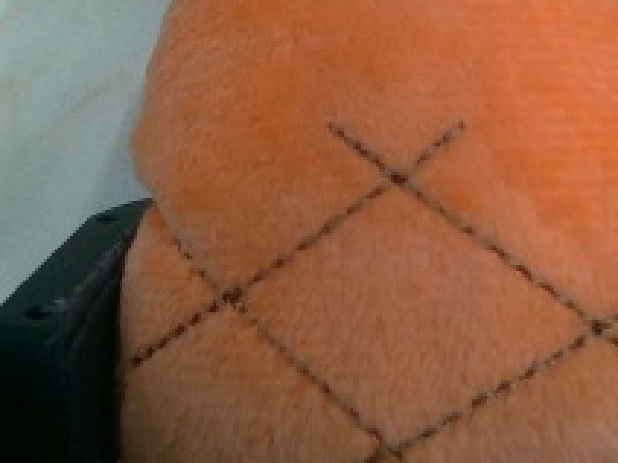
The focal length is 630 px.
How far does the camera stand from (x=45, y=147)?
123 mm

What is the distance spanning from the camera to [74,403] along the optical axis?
69mm

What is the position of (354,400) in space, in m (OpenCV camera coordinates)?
(0.004, 0.016, 0.060)

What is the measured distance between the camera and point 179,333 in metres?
0.066

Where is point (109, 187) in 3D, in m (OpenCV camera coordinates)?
(-0.038, -0.008, 0.121)

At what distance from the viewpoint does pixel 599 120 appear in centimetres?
6.2

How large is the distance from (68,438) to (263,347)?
2.5 cm

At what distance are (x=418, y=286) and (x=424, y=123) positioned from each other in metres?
0.016

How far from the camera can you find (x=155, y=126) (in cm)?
7.0

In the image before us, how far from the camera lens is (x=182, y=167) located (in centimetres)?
6.7

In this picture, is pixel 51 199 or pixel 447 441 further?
pixel 51 199

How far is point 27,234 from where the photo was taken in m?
0.121

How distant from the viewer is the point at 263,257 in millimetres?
63

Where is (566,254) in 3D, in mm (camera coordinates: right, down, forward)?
(25, 2, 60)

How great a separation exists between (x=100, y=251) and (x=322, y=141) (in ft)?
0.111

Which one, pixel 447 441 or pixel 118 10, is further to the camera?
pixel 118 10

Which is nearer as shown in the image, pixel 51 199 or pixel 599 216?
pixel 599 216

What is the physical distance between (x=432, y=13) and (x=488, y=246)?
25mm

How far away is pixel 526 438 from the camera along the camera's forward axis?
0.058 m

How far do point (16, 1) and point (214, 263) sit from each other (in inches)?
3.68
